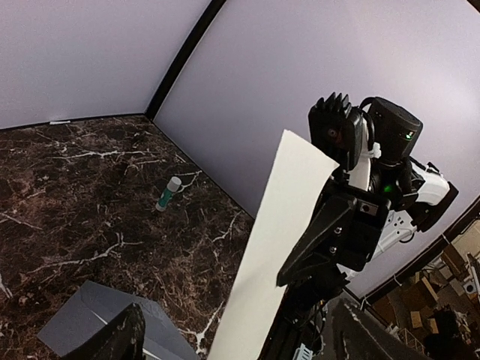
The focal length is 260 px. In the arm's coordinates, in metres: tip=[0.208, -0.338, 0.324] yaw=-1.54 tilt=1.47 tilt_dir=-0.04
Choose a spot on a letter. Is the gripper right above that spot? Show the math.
Letter: at (277, 248)
Where the gripper would land: below the picture
Gap right in the picture ~ 0.029 m
Gap up in the picture ~ 0.055 m
Picture right, in the arm's axes = (cos(yaw), sin(yaw)) = (cos(-1.54), sin(-1.54)) = (0.031, -1.000)
Picture up, in the arm's axes = (-sin(yaw), cos(yaw)) = (1.000, 0.031)
Move = gap right * picture right + gap up * picture up = 0.029 * (0.031, -1.000) + 0.055 * (1.000, 0.031) = (0.056, -0.027) m
Target = tip + move = (0.208, -0.338) + (0.056, -0.027) = (0.264, -0.365) m
Length of the move = sqrt(0.056**2 + (-0.027)**2) = 0.062 m
Lined up (within 0.02 m)? 0.062 >= 0.02, so no
